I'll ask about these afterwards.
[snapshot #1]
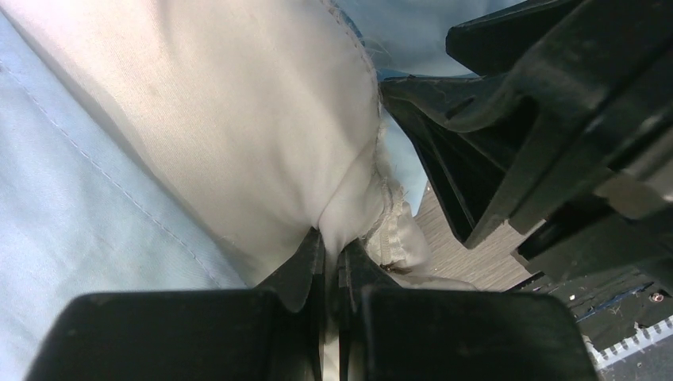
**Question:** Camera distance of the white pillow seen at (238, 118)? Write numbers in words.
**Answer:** eleven centimetres

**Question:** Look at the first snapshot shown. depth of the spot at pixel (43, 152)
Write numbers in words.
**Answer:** ten centimetres

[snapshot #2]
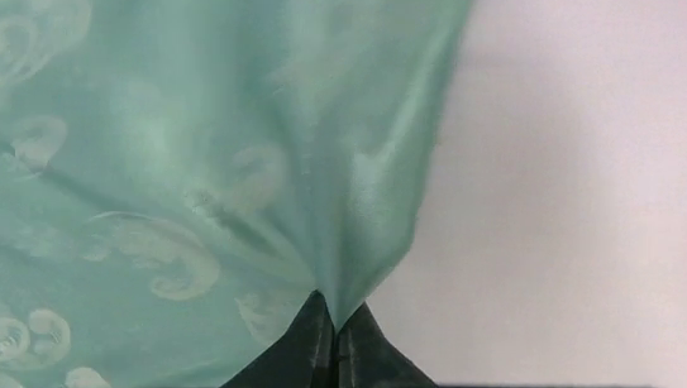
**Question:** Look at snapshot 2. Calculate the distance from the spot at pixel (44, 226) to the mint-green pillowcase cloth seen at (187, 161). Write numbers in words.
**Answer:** seven centimetres

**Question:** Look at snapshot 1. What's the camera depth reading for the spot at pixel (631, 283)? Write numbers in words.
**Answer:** thirty-one centimetres

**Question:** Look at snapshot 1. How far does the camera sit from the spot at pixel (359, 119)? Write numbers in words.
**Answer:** thirteen centimetres

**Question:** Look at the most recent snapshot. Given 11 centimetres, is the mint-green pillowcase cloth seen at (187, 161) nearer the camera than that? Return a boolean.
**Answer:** false

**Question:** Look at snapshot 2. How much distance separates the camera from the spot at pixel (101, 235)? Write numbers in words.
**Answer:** twenty-four centimetres

